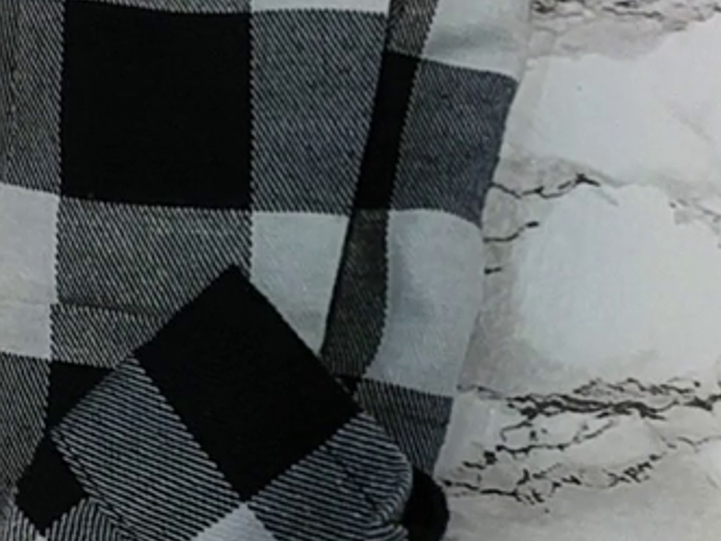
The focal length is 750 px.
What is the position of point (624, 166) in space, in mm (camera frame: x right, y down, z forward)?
(59, -23, 161)

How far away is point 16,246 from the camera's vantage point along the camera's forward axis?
0.452 ft

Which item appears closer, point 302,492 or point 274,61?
point 302,492

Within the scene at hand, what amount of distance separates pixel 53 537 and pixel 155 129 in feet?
0.251

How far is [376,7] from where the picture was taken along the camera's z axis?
5.35 inches

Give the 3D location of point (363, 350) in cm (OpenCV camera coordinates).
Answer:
(0.1, 1.5, 13.9)

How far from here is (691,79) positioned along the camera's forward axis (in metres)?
0.164

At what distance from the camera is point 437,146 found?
0.145 m

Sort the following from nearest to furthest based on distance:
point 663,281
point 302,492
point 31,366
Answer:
point 302,492 → point 31,366 → point 663,281

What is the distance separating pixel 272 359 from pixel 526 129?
0.082 m

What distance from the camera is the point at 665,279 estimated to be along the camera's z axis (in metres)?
0.156

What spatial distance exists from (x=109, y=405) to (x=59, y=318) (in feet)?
0.097

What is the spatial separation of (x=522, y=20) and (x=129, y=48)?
0.271ft

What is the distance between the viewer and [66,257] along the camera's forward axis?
13.7cm

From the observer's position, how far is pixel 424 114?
0.146m

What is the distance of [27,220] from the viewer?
5.44 inches

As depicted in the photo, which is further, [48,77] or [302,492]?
[48,77]

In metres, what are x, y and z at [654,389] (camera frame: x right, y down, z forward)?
(0.064, 0.026, 0.152)

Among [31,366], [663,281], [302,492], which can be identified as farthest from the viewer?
[663,281]

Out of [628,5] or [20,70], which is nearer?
[20,70]

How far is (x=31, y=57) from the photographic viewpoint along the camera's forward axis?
13.7 centimetres

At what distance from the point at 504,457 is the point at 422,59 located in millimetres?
83
